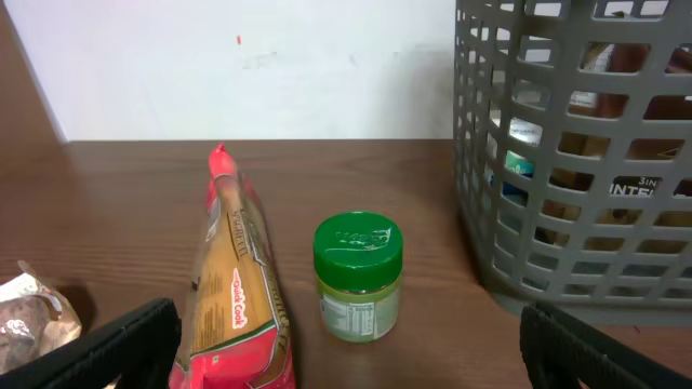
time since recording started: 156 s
From where this photo was taken, how far away is the long red noodle packet seen at 234,292? Use meters.
Approximately 0.265 m.
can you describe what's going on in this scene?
a brown table holds a long red and yellow packet, a small jar with a green lid and a grey plastic basket with things inside. there's a crinkly see-through wrapper at the left edge and a white wall behind. two dark gripper fingers poke in from the bottom corners.
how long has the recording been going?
it's been going for 156 seconds.
what depth is the spot at 26,190 at
Use meters.
I'd estimate 0.494 m.
Find the distance between the spot at 137,151 and the camera. Use meters.
The depth is 0.602 m.
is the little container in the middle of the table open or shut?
shut, lid on
Is the green lid seen at 359,275 nearer to the camera than the spot at 469,94, or the other way round?
The green lid seen at 359,275 is in front.
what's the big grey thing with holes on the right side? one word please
basket
